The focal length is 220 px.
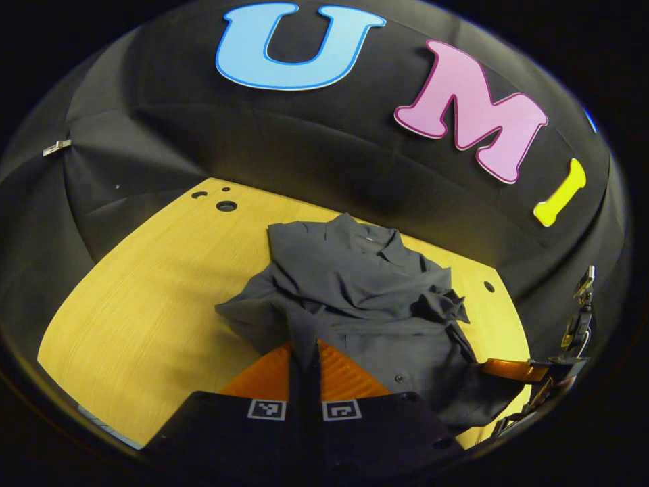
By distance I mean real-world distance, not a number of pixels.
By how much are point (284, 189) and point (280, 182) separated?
2.7 cm

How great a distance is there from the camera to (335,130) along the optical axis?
1.247 feet

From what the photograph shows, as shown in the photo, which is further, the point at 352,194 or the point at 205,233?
the point at 352,194

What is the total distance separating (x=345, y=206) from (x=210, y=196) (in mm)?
367

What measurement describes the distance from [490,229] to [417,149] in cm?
33.8

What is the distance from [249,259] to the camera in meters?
0.377

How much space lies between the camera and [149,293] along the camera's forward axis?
0.817ft

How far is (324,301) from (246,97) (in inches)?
18.34

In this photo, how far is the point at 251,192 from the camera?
22.66 inches

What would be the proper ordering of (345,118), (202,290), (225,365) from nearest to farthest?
1. (225,365)
2. (202,290)
3. (345,118)

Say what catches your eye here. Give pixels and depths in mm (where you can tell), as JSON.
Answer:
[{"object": "small metal clip", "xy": [56, 146]}, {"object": "yellow wood-grain tabletop", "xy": [145, 297], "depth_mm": 241}, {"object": "black cloth wall", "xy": [293, 149], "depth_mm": 432}]

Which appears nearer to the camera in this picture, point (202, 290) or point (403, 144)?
point (202, 290)

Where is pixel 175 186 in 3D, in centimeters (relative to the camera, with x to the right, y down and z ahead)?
(-47.0, -21.4, 55.1)

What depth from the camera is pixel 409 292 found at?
34.4cm

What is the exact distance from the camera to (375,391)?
7.7 centimetres

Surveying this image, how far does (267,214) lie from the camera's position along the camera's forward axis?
20.04 inches

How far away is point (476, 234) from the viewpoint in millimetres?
507

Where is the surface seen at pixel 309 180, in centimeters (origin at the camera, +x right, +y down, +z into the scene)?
(-3.3, -17.3, 50.1)
